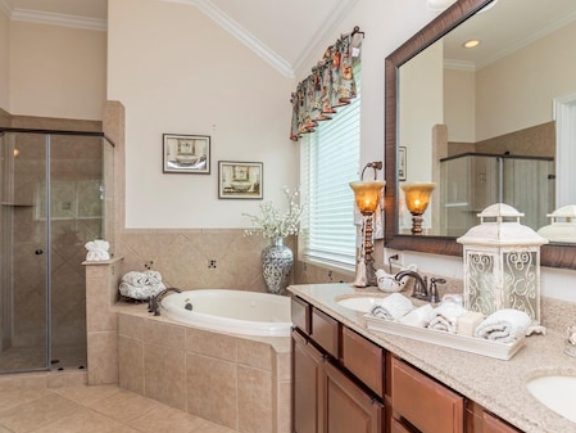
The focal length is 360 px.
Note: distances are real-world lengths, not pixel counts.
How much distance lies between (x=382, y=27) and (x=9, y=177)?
3.17m

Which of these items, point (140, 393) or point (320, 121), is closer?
point (140, 393)

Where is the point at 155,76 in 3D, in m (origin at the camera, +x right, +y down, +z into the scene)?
(-1.24, -1.31, 3.29)

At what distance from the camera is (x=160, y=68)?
3312 millimetres

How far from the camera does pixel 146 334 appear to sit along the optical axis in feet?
8.18

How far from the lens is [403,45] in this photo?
6.22 ft

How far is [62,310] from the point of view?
3068mm

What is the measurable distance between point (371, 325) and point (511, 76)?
1043 mm

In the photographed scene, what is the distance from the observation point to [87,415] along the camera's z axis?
2189 mm

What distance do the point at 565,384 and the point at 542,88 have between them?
3.08 ft

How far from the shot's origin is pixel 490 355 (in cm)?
93

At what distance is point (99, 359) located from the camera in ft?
8.62

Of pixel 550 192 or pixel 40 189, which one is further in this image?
pixel 40 189

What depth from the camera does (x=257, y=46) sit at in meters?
3.55

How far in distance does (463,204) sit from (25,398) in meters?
2.97

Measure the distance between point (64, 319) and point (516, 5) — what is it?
371cm

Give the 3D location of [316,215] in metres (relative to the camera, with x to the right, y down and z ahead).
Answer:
(0.24, -0.01, 3.30)

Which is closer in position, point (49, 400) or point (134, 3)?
point (49, 400)

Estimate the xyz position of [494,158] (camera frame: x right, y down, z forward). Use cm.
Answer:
(78, -22, 144)

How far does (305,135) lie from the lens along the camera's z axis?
345 centimetres

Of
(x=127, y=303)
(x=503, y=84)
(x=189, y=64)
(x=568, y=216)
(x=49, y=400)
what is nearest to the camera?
(x=568, y=216)

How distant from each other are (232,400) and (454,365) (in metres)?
1.59

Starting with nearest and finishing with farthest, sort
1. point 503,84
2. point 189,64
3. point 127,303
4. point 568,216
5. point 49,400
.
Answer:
1. point 568,216
2. point 503,84
3. point 49,400
4. point 127,303
5. point 189,64
